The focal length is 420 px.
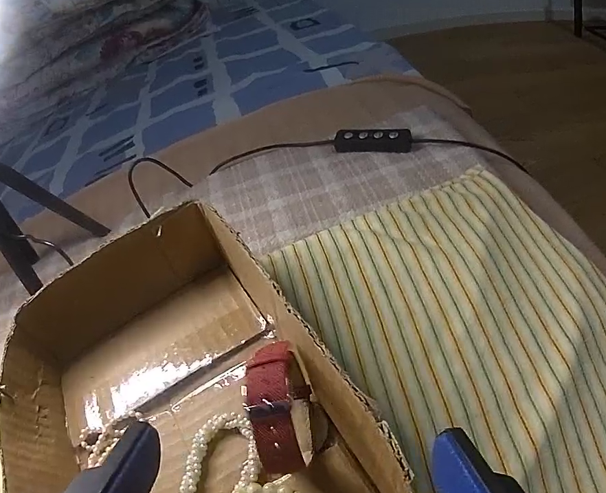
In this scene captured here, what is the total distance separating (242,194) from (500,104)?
3.196ft

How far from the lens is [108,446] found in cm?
22.1

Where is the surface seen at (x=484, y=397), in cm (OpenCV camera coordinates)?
(9.5, 7.5, 19.5)

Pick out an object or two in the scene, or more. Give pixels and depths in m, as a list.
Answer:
- cardboard box (35, 331): 0.255 m
- striped bed (461, 317): 0.230 m
- red-strapped watch (279, 420): 0.159 m

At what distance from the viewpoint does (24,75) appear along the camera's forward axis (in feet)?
2.78

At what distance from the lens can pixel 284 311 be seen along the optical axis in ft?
0.66

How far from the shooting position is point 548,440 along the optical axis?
169 mm

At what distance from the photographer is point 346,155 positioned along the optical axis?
384 mm

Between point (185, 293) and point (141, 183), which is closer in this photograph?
point (185, 293)

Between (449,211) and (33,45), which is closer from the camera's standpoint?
(449,211)

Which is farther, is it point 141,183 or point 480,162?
point 141,183

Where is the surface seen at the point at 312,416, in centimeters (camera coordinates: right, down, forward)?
(0.5, 8.6, 20.3)

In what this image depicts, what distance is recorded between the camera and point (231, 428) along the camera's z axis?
8.52 inches

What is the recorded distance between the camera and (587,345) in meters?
0.19

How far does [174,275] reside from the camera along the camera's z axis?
0.968 feet

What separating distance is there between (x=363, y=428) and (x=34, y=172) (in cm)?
75.2

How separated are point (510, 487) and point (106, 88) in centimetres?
106.0

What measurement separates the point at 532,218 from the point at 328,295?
15.3 cm
